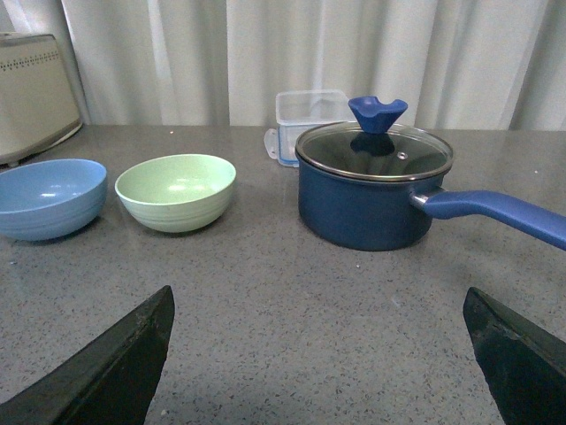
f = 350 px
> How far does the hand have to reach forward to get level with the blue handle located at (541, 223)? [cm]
13.2 cm along the approach axis.
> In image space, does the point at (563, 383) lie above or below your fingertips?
The point at (563, 383) appears below the fingertips in the image.
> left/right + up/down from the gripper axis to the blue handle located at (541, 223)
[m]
The sideways and vertical offset from the gripper's axis to the blue handle located at (541, 223) is 0.171 m to the right and 0.055 m down.
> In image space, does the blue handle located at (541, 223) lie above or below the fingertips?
The blue handle located at (541, 223) appears above the fingertips in the photo.
